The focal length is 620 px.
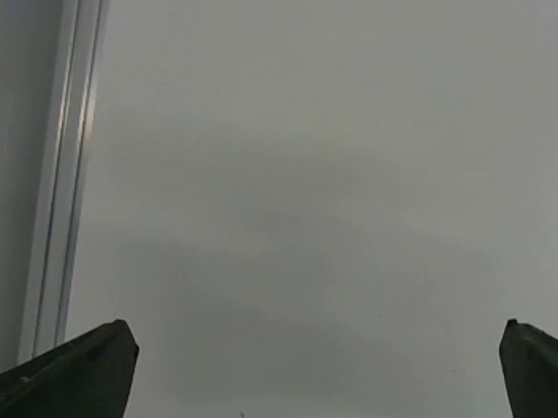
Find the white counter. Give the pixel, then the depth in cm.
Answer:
(463, 117), 26.4 cm

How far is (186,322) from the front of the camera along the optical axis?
0.312 meters

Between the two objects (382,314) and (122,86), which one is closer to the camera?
(382,314)

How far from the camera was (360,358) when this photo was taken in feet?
0.913

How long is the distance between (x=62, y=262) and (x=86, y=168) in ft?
0.194

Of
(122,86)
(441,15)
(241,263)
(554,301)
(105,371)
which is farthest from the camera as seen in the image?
(122,86)

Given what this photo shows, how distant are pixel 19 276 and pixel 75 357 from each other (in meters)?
0.374

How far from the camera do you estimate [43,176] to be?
0.384 metres

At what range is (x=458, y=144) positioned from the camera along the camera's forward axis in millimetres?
264

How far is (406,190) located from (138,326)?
154 millimetres

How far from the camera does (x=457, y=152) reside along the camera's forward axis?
0.264 meters

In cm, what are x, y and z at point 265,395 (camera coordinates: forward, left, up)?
(29.6, 0.6, -9.0)

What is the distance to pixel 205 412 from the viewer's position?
30.8 cm

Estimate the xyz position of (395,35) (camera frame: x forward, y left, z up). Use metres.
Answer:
(0.276, -0.052, 0.076)

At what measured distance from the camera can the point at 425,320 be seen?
0.877 feet

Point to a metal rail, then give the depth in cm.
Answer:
(72, 117), 35.3 cm

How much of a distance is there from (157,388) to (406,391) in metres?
0.129

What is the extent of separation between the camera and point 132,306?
324 millimetres

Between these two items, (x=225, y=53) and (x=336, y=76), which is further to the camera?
(x=225, y=53)
